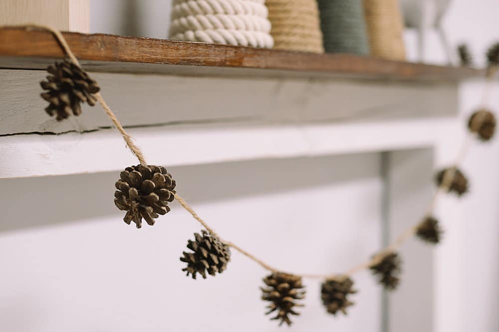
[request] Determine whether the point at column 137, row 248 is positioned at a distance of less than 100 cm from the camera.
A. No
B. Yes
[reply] B
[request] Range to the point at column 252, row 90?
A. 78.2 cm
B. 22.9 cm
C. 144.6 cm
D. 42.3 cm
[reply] A
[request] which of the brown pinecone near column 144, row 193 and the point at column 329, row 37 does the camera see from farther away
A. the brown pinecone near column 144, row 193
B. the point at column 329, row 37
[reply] B
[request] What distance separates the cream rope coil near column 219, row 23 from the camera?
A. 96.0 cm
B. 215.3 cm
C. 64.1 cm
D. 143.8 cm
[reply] C
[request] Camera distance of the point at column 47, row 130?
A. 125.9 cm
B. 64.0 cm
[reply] B
